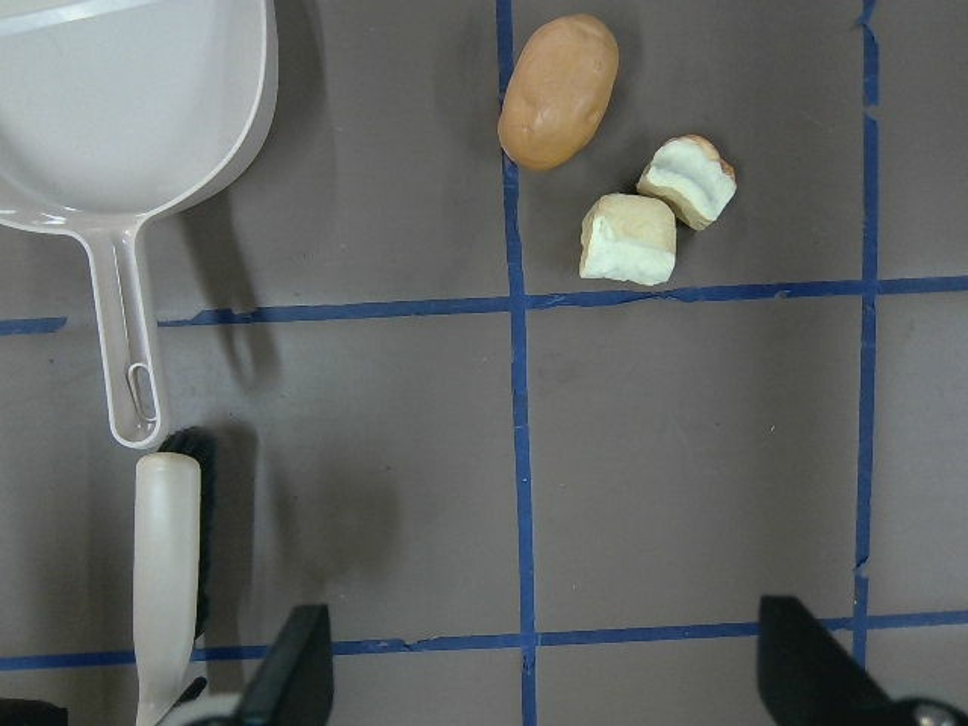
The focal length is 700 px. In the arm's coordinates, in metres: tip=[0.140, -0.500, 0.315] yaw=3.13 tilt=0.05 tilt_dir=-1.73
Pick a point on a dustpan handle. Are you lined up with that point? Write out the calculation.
Dustpan handle: at (123, 294)
Spot straight below the gripper: (503, 421)
Offset right in the image: about -0.214 m
Offset up in the image: about 0.089 m
Image right, in the arm's axes = (cos(yaw), sin(yaw)) = (cos(3.13), sin(3.13)) = (-1.000, 0.012)
Image up, in the arm's axes = (-sin(yaw), cos(yaw)) = (-0.012, -1.000)
Move = offset right * image right + offset up * image up = -0.214 * (-1.000, 0.012) + 0.089 * (-0.012, -1.000) = (0.213, -0.092) m
New position = tip + move = (0.140, -0.500) + (0.213, -0.092) = (0.353, -0.592) m
Length of the move = sqrt(0.213^2 + (-0.092)^2) = 0.232 m
Lined up (within 0.02 m)? 0.232 >= 0.02, so no
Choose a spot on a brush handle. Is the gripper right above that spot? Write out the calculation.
Brush handle: at (170, 477)
Spot straight below the gripper: (503, 421)
Offset right in the image: about -0.203 m
Offset up in the image: about -0.020 m
Image right, in the arm's axes = (cos(yaw), sin(yaw)) = (cos(3.13), sin(3.13)) = (-1.000, 0.012)
Image up, in the arm's axes = (-sin(yaw), cos(yaw)) = (-0.012, -1.000)
Move = offset right * image right + offset up * image up = -0.203 * (-1.000, 0.012) + (-0.020) * (-0.012, -1.000) = (0.203, 0.018) m
New position = tip + move = (0.140, -0.500) + (0.203, 0.018) = (0.343, -0.482) m
Length of the move = sqrt(0.203^2 + 0.018^2) = 0.204 m
Lined up (within 0.02 m)? 0.204 >= 0.02, so no
